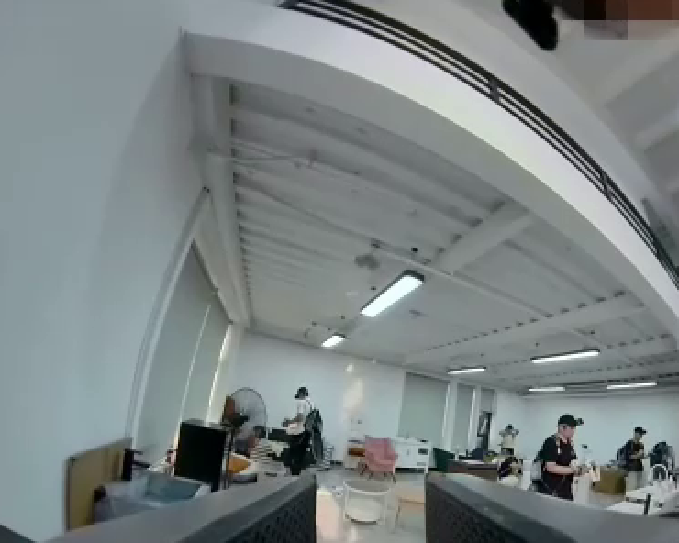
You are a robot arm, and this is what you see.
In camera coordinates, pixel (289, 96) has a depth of 1.53 m.
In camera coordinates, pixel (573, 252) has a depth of 1.93 m.
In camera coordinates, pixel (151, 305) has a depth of 1.56 m.
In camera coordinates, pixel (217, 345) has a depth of 4.41 m.
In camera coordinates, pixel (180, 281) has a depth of 2.34 m.
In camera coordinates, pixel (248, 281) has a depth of 4.12 m.
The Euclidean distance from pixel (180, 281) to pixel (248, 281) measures 1.78 m.
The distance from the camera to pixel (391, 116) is 1.24 m.
